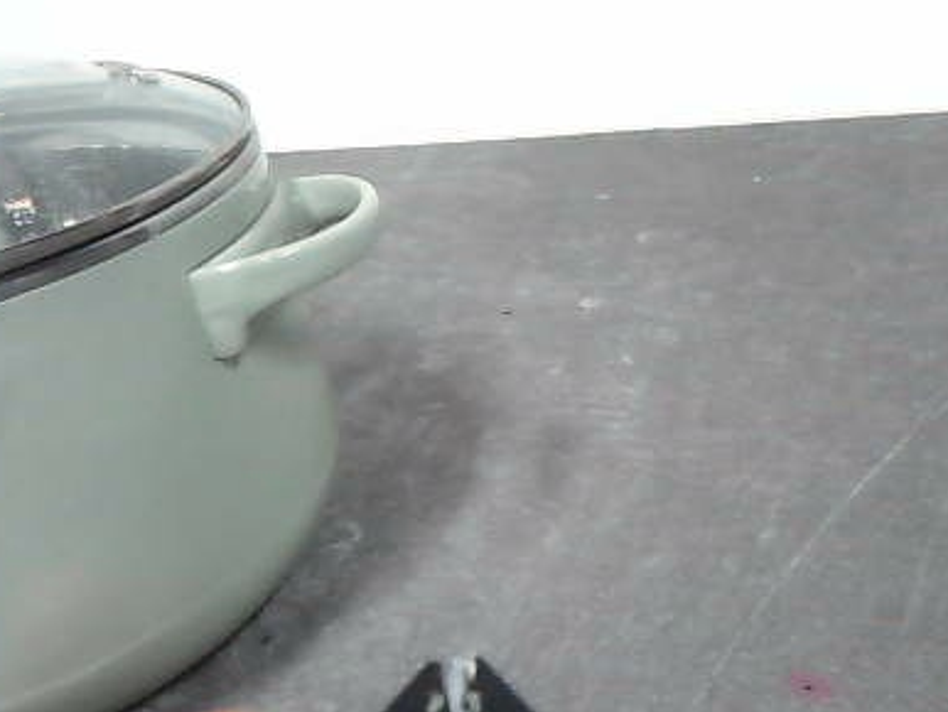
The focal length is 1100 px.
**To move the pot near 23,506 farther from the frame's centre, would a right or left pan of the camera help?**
right

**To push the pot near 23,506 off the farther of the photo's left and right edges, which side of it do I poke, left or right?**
left

